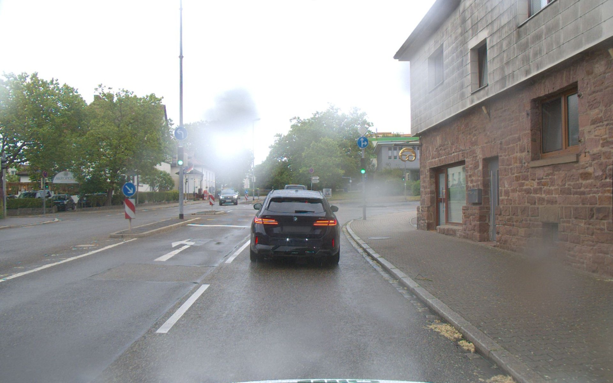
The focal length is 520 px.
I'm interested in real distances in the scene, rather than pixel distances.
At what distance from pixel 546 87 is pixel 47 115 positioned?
153 ft

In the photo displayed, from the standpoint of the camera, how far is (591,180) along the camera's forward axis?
343 inches

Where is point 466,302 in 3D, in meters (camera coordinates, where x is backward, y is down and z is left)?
(-6.81, 1.43, -2.05)

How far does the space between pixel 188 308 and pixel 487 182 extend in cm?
906

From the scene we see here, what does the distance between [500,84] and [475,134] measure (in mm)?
2303

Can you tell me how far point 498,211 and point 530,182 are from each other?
1502 mm

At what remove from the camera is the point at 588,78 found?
344 inches

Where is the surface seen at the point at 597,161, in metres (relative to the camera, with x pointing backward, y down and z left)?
(-8.55, -0.43, -4.74)

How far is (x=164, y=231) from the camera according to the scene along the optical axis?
17611 millimetres

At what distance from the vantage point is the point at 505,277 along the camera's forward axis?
8432 mm

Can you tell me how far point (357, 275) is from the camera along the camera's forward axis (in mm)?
9633

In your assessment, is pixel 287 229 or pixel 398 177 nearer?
pixel 287 229

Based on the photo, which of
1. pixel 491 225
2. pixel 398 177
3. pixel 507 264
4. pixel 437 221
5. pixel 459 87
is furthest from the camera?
pixel 398 177

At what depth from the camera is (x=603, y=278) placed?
7.82 metres

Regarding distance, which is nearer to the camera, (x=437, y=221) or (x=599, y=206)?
(x=599, y=206)

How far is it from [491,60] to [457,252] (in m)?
4.36

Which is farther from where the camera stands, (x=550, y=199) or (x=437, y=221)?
(x=437, y=221)

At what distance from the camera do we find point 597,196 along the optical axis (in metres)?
8.52

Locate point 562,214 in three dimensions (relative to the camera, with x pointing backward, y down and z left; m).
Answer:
(-9.37, 0.46, -4.56)

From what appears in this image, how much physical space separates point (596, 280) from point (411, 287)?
2732 millimetres

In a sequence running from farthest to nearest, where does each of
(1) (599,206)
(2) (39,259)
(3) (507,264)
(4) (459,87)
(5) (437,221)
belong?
(5) (437,221)
(4) (459,87)
(2) (39,259)
(3) (507,264)
(1) (599,206)

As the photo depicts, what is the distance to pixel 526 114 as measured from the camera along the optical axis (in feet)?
35.9

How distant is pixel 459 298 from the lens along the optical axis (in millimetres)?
6936
